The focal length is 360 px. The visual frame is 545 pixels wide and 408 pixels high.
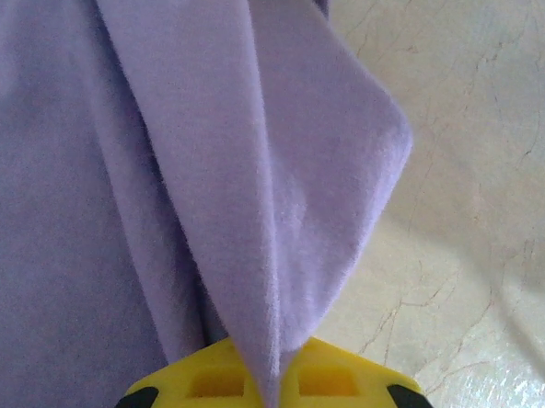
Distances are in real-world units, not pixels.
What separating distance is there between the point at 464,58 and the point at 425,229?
0.459 ft

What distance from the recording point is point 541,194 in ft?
0.773

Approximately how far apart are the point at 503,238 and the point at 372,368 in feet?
0.562

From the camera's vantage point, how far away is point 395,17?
0.217 meters

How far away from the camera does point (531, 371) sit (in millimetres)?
178

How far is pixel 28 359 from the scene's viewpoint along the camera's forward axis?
88mm

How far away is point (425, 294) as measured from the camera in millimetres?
160

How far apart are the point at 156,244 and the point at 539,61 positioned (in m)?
0.345

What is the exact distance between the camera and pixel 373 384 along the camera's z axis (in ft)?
0.207

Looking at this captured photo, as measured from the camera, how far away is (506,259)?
19.6cm

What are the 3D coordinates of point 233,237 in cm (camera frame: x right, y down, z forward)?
(-0.8, 0.7, 7.8)

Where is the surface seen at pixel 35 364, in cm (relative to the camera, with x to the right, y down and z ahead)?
(-6.0, 4.0, 8.8)

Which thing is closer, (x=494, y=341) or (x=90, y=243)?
(x=90, y=243)

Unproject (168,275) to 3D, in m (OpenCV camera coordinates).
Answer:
(-0.030, 0.020, 0.103)

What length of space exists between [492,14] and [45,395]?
359 mm

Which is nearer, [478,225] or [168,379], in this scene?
[168,379]

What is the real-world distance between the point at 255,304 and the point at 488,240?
170 millimetres

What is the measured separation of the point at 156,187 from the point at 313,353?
0.066 meters

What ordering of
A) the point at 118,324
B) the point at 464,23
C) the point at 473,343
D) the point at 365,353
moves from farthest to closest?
the point at 464,23, the point at 473,343, the point at 365,353, the point at 118,324

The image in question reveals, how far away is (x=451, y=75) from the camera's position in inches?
8.95

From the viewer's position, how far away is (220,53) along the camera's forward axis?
0.096 metres

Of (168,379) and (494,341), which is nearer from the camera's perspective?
(168,379)

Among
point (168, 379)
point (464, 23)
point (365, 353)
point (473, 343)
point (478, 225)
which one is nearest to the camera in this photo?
point (168, 379)
